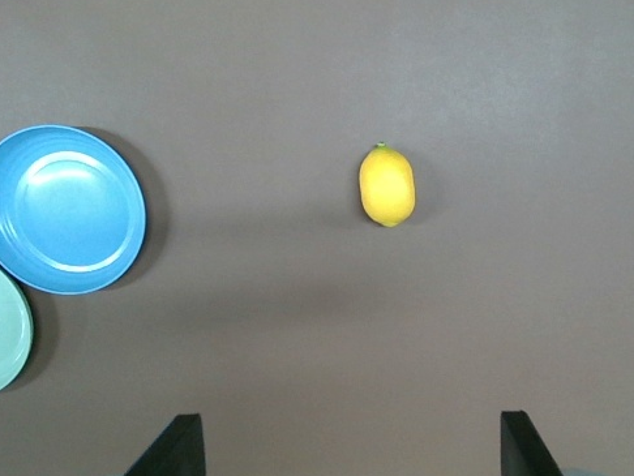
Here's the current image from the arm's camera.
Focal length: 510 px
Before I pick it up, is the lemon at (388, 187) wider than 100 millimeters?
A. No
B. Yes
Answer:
A. No
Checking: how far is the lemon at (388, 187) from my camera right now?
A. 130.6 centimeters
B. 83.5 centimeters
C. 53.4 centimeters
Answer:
C. 53.4 centimeters
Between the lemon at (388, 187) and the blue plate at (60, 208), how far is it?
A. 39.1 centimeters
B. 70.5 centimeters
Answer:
A. 39.1 centimeters
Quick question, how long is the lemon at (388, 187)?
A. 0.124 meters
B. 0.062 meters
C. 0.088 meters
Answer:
C. 0.088 meters
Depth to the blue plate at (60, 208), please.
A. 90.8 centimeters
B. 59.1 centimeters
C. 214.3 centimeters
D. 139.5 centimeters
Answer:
B. 59.1 centimeters
